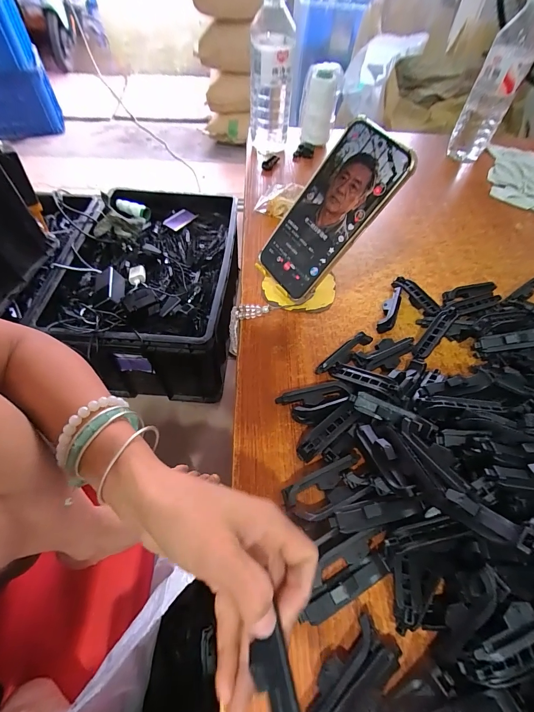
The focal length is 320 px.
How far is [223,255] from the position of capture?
92.4cm

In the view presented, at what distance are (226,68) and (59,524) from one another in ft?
7.03

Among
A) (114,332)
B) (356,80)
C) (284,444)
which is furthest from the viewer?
(356,80)

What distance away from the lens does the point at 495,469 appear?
231 millimetres

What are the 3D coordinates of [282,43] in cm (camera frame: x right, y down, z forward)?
(2.5, -50.2, 51.8)

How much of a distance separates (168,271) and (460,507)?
2.869 ft

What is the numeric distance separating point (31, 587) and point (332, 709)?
0.36 meters

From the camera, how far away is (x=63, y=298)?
2.677 ft

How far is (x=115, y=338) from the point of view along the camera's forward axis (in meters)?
0.71

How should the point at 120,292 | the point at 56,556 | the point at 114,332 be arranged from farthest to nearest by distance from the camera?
the point at 120,292, the point at 114,332, the point at 56,556

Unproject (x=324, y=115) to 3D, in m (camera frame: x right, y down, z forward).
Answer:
(0.109, -0.451, 0.605)

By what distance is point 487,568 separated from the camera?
0.645 ft

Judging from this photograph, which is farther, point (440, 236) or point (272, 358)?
point (440, 236)

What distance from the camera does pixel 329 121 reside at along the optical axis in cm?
62.8

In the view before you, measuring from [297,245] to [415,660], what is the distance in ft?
1.16

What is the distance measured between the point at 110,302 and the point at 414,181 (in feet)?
2.25

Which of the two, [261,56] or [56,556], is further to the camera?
[261,56]

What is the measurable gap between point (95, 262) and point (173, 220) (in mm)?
281

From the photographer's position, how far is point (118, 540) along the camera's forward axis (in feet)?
1.21

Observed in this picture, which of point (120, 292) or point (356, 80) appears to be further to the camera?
point (356, 80)

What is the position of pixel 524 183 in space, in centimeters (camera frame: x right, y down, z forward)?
(45.2, -30.3, 56.5)

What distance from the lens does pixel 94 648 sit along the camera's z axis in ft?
1.18

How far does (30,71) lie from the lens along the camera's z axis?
1717 millimetres
